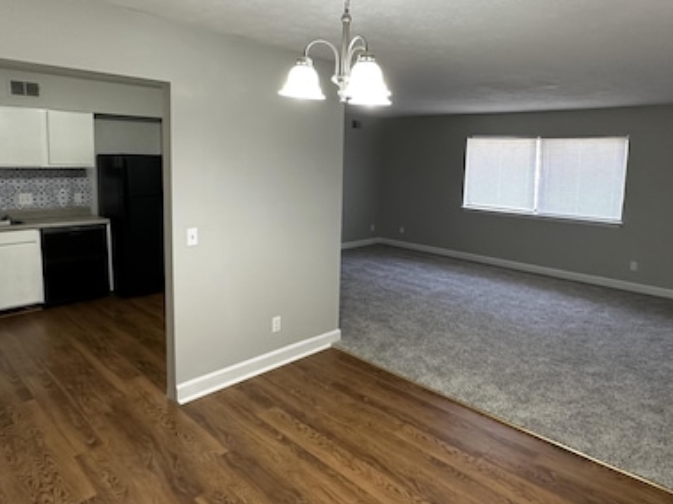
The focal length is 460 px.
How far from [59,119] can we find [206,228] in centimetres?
287

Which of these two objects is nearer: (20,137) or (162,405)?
(162,405)

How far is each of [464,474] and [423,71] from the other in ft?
9.98

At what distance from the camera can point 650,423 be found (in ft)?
9.40

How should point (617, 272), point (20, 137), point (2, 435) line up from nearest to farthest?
1. point (2, 435)
2. point (20, 137)
3. point (617, 272)

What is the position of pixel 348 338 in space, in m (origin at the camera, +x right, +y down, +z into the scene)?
(0.14, 0.76, 4.26)

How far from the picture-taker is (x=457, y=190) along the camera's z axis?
7445mm

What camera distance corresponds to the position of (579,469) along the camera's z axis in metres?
2.48

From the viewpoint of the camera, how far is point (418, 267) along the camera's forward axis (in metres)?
6.89

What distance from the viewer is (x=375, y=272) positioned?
6.58 meters

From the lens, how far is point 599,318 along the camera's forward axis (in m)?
4.71

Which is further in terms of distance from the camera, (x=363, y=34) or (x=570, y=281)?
(x=570, y=281)

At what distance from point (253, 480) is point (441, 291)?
3684mm

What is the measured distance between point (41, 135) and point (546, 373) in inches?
203

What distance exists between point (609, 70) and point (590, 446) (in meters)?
2.76

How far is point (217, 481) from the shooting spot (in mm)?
2485

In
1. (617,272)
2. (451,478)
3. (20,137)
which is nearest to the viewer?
(451,478)

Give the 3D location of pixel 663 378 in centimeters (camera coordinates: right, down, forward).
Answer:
(252, 97, 343)

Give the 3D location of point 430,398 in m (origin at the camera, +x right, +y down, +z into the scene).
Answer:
(0.67, 0.99, 3.24)

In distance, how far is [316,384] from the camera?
3449 millimetres

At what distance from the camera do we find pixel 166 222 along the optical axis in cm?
302

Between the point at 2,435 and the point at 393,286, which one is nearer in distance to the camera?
the point at 2,435

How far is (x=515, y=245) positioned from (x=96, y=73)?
233 inches
